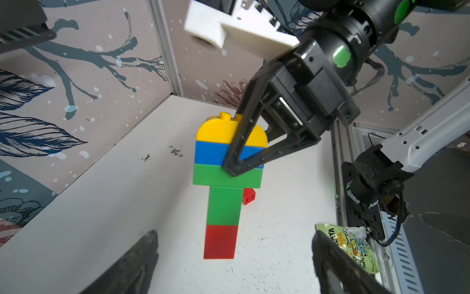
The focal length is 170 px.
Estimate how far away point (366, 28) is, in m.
0.129
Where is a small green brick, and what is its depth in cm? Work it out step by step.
Location: (226, 197)
Edge pixels: (223, 225), (226, 187)
Size in pixels = √((226 - 223)² + (225 - 187)²) = 38 px
Real size ≈ 3.8 cm
Distance = focal length × real size / size in pixels = 170 × 3.8 / 38 = 17.0 cm
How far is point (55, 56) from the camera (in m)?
0.411
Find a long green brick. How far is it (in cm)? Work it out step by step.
Location: (209, 175)
Edge pixels: (193, 173), (261, 179)
Size in pixels = √((261 - 193)² + (179 - 173)²) = 68 px
Real size ≈ 6.1 cm
Distance = focal length × real size / size in pixels = 170 × 6.1 / 68 = 15.2 cm
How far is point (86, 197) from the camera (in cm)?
44.3
